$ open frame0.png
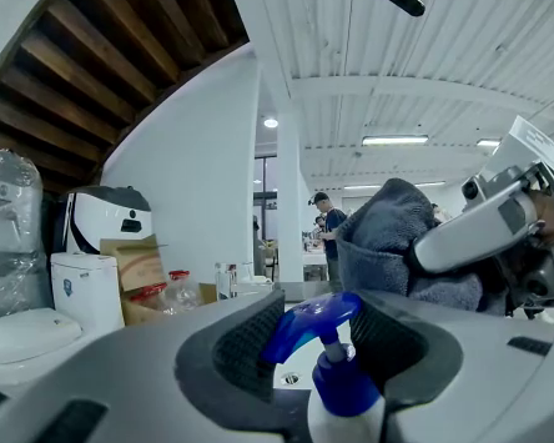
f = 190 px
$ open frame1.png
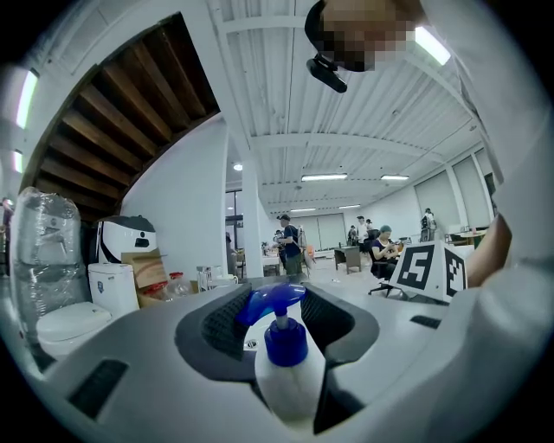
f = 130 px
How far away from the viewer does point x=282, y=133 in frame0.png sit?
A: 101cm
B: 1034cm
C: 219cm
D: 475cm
C: 219cm
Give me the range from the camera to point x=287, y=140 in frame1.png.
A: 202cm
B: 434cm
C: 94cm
A: 202cm
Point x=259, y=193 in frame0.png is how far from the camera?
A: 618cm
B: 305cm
A: 618cm
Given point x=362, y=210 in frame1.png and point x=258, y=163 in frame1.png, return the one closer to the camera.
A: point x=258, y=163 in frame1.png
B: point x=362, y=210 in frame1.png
A: point x=258, y=163 in frame1.png
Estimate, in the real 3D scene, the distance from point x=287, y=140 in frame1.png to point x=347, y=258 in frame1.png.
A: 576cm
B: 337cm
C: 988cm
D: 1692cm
B: 337cm
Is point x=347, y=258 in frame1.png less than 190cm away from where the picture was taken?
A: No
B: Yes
A: No
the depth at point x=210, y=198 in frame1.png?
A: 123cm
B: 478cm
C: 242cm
A: 123cm
